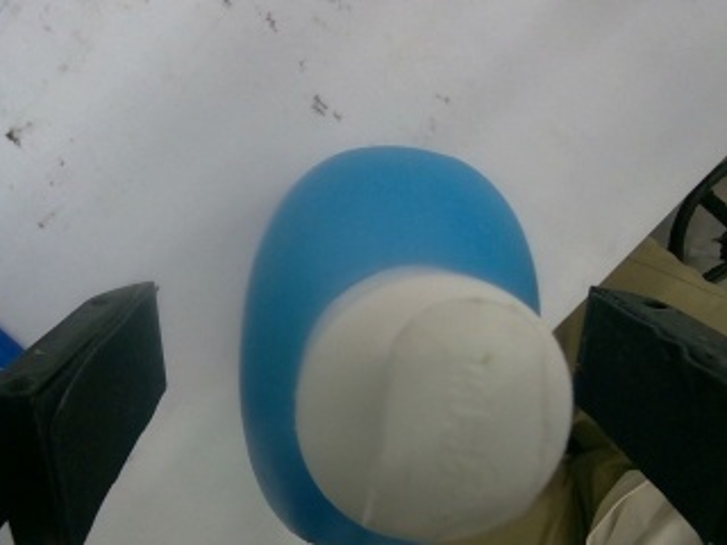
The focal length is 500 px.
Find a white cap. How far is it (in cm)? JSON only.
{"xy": [432, 405], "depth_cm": 4.7}
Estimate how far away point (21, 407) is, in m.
0.061
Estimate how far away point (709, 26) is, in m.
0.236
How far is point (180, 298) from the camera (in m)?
0.242
